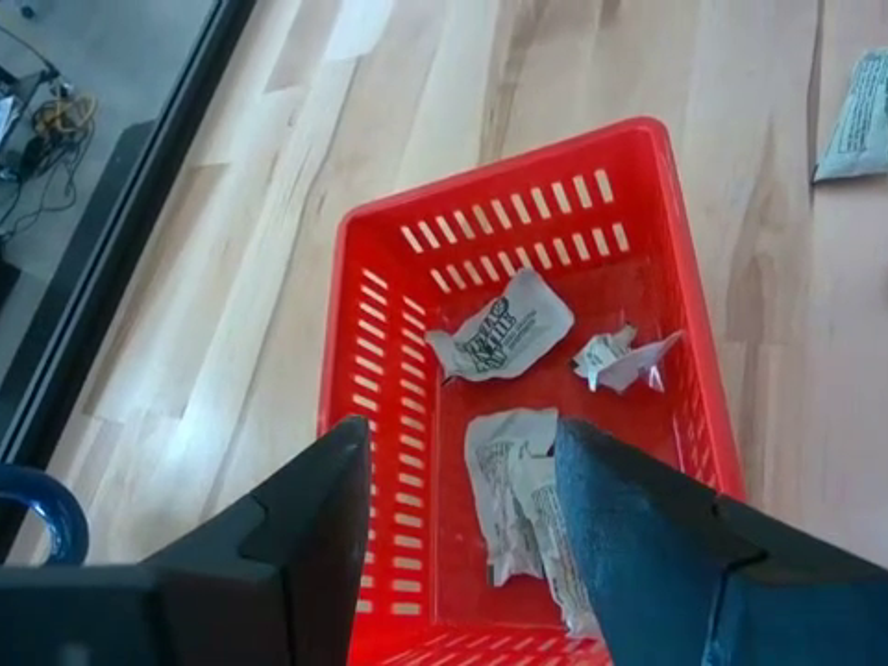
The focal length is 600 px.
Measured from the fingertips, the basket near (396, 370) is 11 centimetres away.
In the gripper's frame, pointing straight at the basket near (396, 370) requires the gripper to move down.
